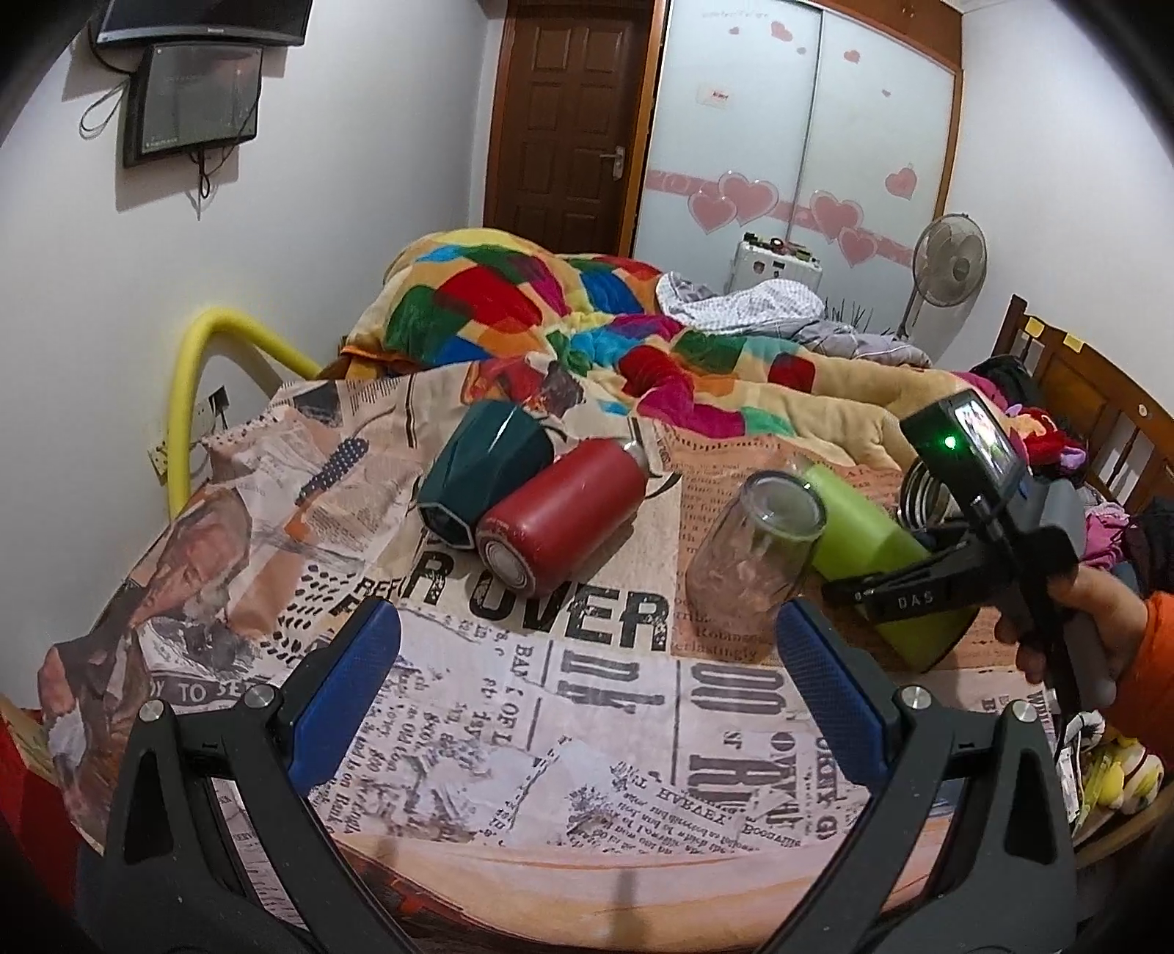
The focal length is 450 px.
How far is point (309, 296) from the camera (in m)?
1.244
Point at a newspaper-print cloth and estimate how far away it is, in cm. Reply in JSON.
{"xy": [587, 704], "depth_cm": 21.8}
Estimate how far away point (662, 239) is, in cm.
189.6
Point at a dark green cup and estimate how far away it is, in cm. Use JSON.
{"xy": [483, 470], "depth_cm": 27.3}
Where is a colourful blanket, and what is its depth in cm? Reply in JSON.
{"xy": [587, 323], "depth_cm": 86.4}
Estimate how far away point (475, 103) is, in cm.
195.6
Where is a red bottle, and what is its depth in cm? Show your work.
Pixel: (557, 514)
Edge pixels: (539, 473), (597, 552)
Span in the image = √((597 - 539)² + (552 - 473)²) = 98 px
Physical span ≈ 6.0 cm
Distance = focal length × physical span / span in the image = 450 × 6.0 / 98 = 27.6 cm
